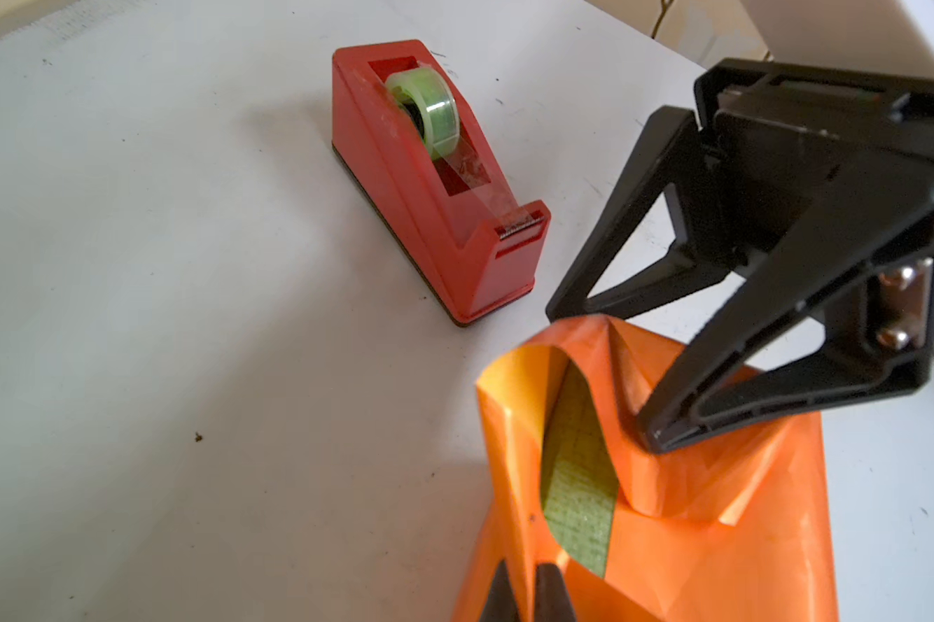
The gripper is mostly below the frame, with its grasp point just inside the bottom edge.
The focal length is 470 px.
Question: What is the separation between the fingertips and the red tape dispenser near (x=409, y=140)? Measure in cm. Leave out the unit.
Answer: 22.0

